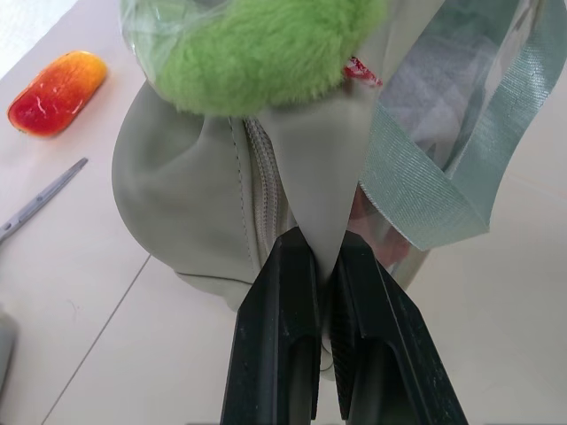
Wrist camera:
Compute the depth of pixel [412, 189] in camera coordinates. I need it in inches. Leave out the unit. 4.4
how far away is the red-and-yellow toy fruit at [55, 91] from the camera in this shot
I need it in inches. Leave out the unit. 14.1
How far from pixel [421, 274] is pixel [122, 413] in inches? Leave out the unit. 7.6
